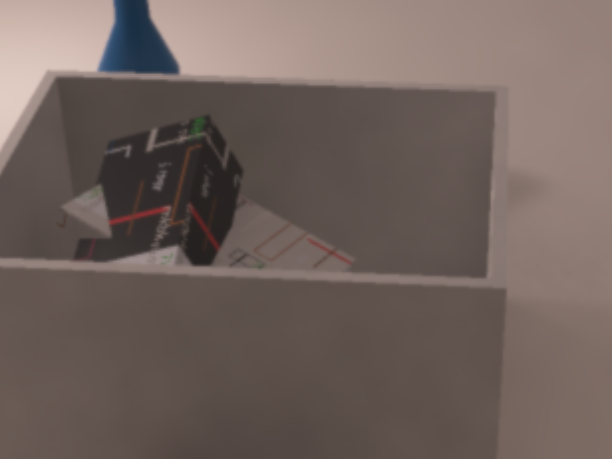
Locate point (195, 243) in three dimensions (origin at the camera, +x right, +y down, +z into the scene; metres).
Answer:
(-0.083, 0.011, 1.102)

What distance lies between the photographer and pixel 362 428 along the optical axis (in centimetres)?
107.0

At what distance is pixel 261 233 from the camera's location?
1173 mm

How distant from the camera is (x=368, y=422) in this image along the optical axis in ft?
3.497

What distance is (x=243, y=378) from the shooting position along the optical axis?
3.468 ft

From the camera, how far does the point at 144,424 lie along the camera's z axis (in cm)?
109.2

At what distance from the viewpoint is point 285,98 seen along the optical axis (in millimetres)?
1257

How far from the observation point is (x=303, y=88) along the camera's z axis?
1.250 meters

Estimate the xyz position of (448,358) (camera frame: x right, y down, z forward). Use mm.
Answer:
(101, 92, 1025)

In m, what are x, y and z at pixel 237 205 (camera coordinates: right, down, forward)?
(-0.056, -0.019, 1.197)

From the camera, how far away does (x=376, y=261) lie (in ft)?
4.388

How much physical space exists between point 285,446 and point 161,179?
229 millimetres

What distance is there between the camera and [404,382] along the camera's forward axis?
1.042 meters
